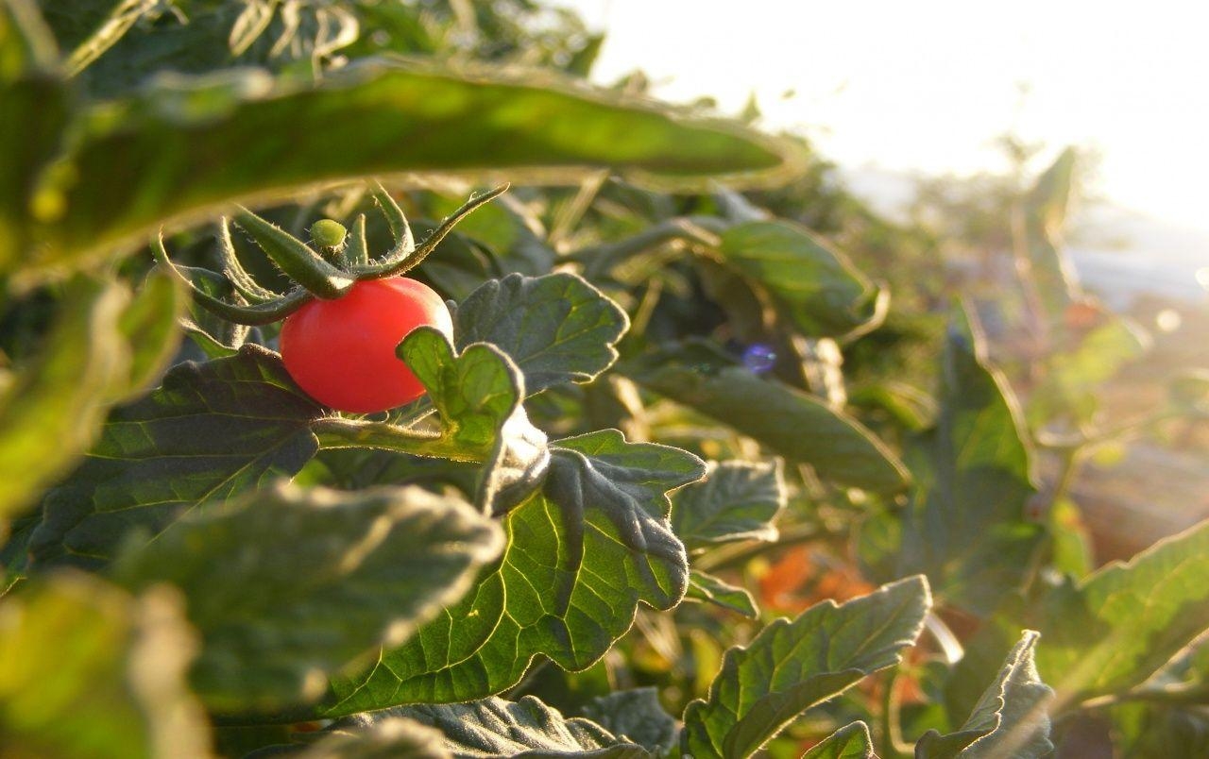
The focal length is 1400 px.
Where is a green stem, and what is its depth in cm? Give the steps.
Position in the image: (389, 439)
Edge pixels: (311, 427), (488, 455)
Span in the image = √((488 - 311)² + (455 - 427)²) = 179 px
Actual span ≈ 2.7 cm
Depth = focal length × actual span / span in the image = 1400 × 2.7 / 179 = 21.1 cm
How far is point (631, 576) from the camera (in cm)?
21.2
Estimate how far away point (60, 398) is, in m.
0.135
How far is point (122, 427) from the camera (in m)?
0.206
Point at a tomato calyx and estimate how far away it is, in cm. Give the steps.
Position in the image: (315, 260)
Edge pixels: (190, 289), (506, 188)
Span in the image = √((506 - 190)² + (289 - 188)²) = 332 px
Actual span ≈ 5.0 cm
Depth = focal length × actual span / span in the image = 1400 × 5.0 / 332 = 21.1 cm
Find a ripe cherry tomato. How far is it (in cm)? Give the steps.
Position in the image: (361, 344)
Edge pixels: (294, 379), (441, 300)
Span in the image = √((441 - 294)² + (379 - 300)²) = 167 px
Actual span ≈ 2.5 cm
Depth = focal length × actual span / span in the image = 1400 × 2.5 / 167 = 21.0 cm
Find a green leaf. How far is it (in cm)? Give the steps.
Position in the image: (357, 138)
Edge pixels: (67, 162), (780, 143)
Span in the image = √((780 - 67)² + (162 - 143)²) = 713 px
Actual span ≈ 7.2 cm
Depth = focal length × actual span / span in the image = 1400 × 7.2 / 713 = 14.1 cm
